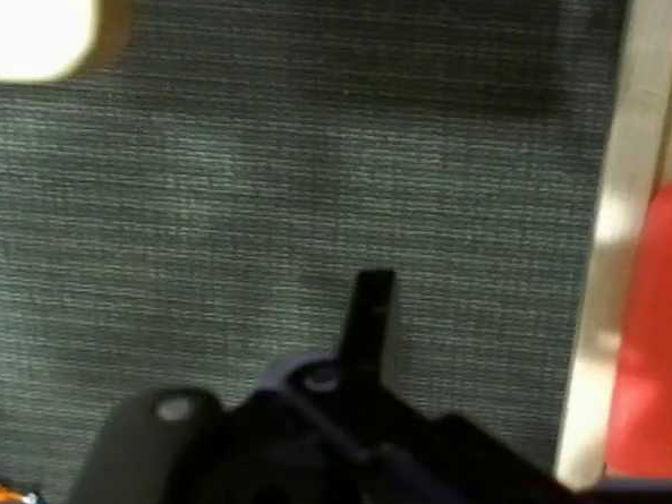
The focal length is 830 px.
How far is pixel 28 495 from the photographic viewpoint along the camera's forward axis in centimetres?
134.1

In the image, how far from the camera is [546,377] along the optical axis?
1081mm

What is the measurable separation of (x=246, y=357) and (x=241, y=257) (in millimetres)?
145

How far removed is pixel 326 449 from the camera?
10.6 cm

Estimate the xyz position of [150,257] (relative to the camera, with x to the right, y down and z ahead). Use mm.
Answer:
(-241, 6, 1159)

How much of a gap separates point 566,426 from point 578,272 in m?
0.726

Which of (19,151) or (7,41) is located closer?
(7,41)

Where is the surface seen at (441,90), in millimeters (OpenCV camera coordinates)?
(126, -195, 984)

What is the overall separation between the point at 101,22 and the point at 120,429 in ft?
0.372

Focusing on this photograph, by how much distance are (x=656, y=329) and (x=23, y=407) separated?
3.801ft

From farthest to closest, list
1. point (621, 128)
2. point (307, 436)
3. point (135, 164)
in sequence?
point (135, 164), point (621, 128), point (307, 436)

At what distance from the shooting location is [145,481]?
9.9cm

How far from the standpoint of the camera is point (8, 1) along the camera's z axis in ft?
0.630

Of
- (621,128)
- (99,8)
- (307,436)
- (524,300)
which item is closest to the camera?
(307,436)

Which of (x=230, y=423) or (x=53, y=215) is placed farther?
(x=53, y=215)

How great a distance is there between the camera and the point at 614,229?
0.970ft

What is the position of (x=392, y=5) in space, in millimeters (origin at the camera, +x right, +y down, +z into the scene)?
(66, -289, 964)

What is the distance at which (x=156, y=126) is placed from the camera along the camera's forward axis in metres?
1.092

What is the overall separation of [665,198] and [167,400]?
0.220 metres

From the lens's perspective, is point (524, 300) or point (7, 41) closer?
point (7, 41)

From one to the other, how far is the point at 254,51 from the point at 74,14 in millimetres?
859

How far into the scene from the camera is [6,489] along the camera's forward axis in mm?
1344

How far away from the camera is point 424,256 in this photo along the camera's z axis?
1.064 metres
